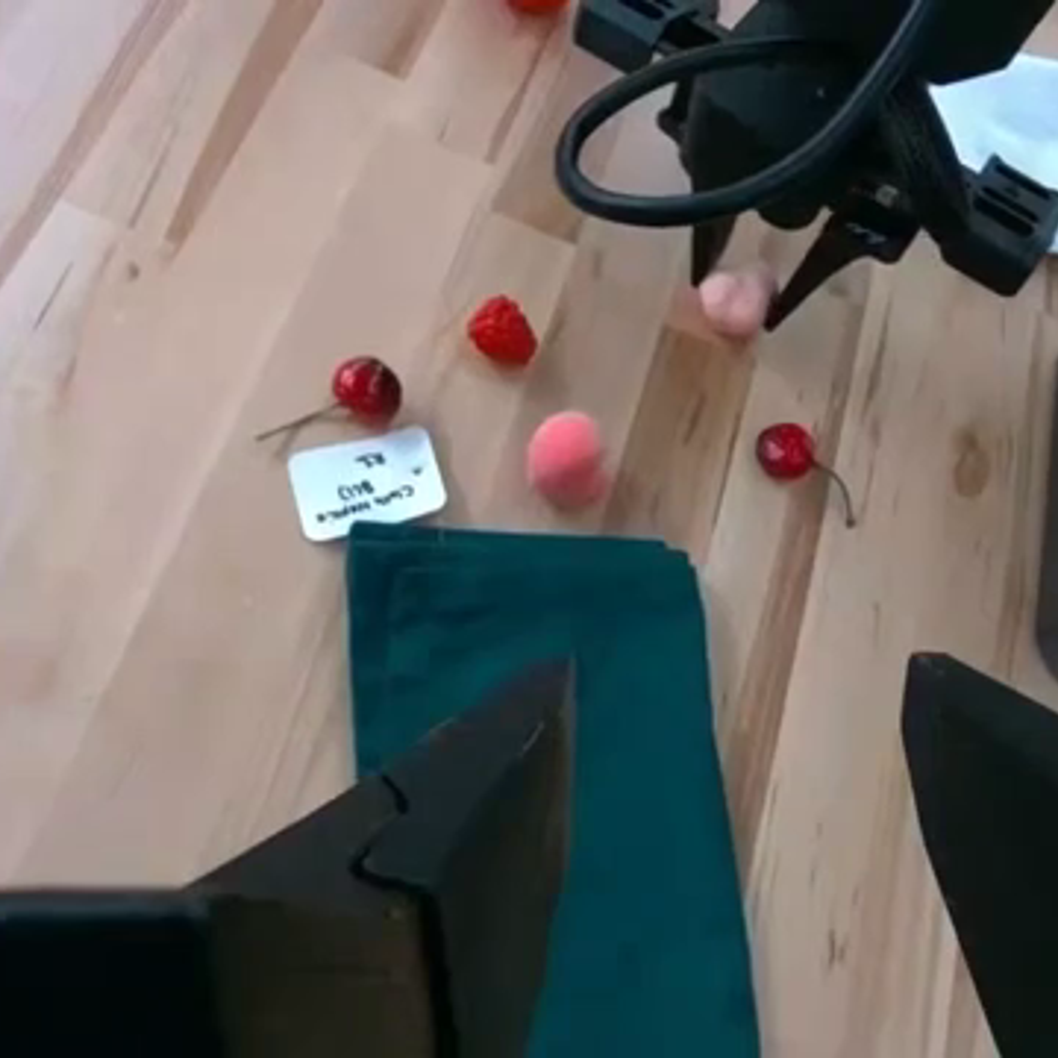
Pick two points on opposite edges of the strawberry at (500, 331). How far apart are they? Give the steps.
Physical size: about 2.8 cm
Endpoints: (476, 307), (530, 361)
Apparent size = sqrt((530 - 476)^2 + (361 - 307)^2) = 76 px
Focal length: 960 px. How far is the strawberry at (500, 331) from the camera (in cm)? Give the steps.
Depth = focal length * physical size / apparent size = 960 * 2.8 / 76 = 35.4 cm
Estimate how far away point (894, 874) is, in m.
0.36
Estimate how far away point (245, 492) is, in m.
0.33
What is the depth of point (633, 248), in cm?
41.1
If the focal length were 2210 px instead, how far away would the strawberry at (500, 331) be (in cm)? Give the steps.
Depth = focal length * physical size / apparent size = 2210 * 2.8 / 76 = 81.4 cm
